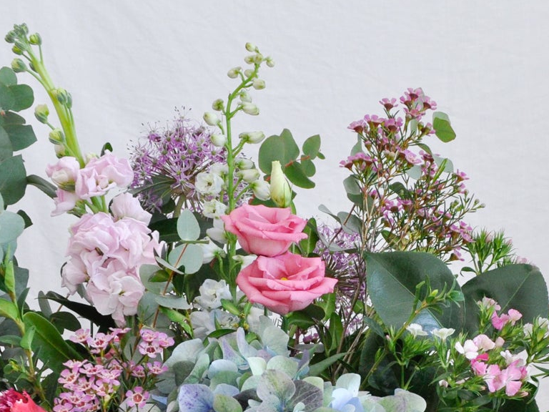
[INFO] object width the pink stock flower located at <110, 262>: 5.5 centimeters.
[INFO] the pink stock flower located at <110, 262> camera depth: 80.6 centimeters.
